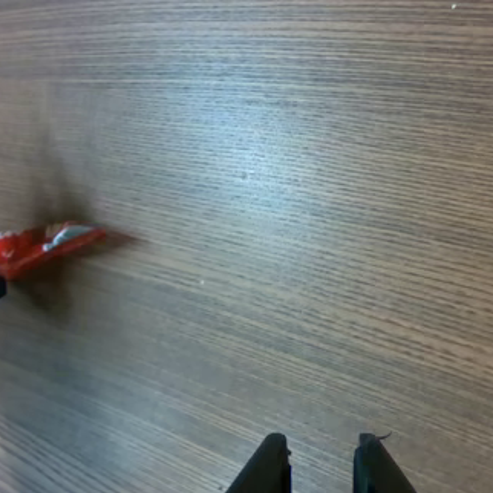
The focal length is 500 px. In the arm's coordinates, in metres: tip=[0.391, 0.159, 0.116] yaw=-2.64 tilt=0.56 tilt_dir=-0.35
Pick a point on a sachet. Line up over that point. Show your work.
Sachet: at (22, 248)
Where the gripper would land: (434, 353)
Gap right in the image ≈ -0.236 m
Gap up in the image ≈ 0.045 m
Image right, in the arm's axes = (cos(yaw), sin(yaw)) = (cos(-2.64), sin(-2.64)) = (-0.877, -0.481)
Image up, in the arm's axes = (-sin(yaw), cos(yaw)) = (0.481, -0.877)
Move = gap right * image right + gap up * image up = -0.236 * (-0.877, -0.481) + 0.045 * (0.481, -0.877) = (0.229, 0.074) m
Goal = tip + move = (0.391, 0.159) + (0.229, 0.074) = (0.620, 0.233) m
Distance to move = sqrt(0.229^2 + 0.074^2) = 0.241 m
Lined up to begin with (within 0.02 m)? 0.241 >= 0.02, so no
